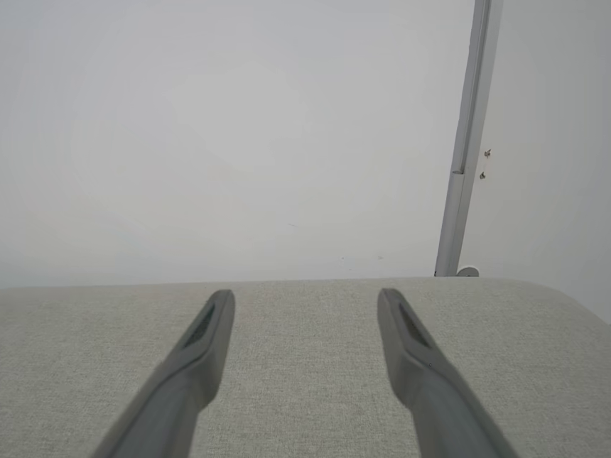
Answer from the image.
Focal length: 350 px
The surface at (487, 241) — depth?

66.0 centimetres.

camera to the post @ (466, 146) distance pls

57.3 centimetres.

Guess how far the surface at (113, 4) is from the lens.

45.2 centimetres.

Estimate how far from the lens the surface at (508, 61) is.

53.7 centimetres.

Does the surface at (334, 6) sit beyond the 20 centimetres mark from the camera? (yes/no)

Yes.

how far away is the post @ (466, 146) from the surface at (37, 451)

63.2 centimetres.

